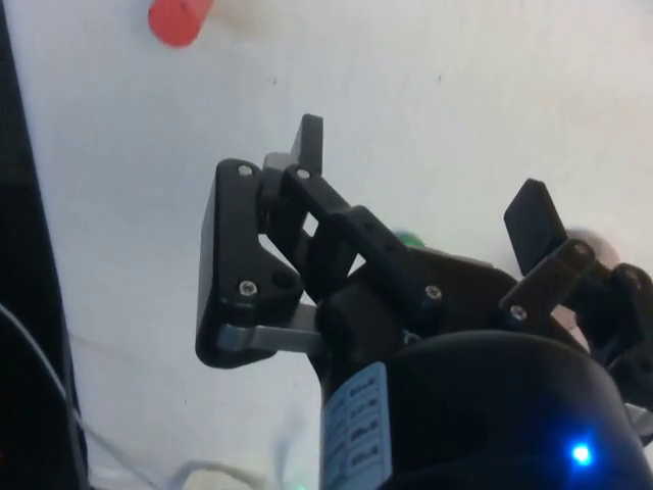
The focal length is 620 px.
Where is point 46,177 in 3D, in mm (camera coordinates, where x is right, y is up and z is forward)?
(-224, 63, 498)

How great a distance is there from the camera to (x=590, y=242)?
52.0 centimetres

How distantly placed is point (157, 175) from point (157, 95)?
0.07 m

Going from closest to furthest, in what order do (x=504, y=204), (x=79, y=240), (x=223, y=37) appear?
(x=223, y=37) → (x=504, y=204) → (x=79, y=240)

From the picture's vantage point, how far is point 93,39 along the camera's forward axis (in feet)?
1.38

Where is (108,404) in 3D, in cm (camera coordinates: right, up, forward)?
(-24.8, -16.8, 70.7)

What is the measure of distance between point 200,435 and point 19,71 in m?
0.46

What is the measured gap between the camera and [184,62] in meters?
0.43

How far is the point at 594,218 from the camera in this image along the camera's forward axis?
505mm

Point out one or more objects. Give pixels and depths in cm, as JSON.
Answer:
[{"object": "red cylinder", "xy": [179, 20], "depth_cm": 35.2}]

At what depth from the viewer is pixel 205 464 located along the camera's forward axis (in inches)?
31.17

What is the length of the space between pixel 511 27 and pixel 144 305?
1.318ft

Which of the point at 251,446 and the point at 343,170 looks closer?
the point at 343,170

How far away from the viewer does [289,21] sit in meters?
0.41

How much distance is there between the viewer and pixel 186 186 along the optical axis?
19.63 inches

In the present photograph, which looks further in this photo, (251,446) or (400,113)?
(251,446)

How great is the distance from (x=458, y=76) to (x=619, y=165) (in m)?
0.15

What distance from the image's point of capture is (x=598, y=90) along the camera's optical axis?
16.95 inches
